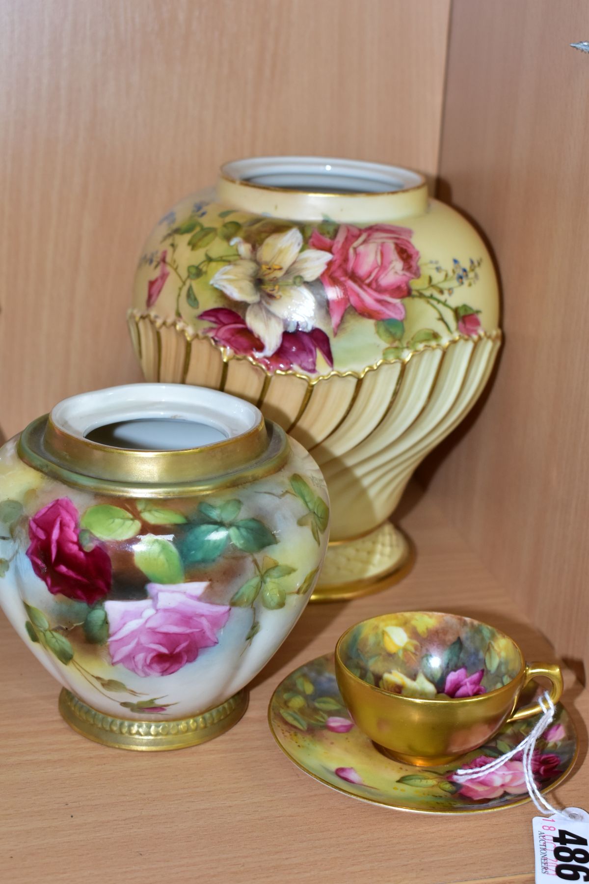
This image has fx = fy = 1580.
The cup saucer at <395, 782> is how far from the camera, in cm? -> 57.9
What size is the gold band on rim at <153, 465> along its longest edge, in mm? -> 93
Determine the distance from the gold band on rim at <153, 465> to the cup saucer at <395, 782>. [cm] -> 14.7
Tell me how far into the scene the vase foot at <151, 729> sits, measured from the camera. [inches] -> 23.7
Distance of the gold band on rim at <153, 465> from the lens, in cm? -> 55.5
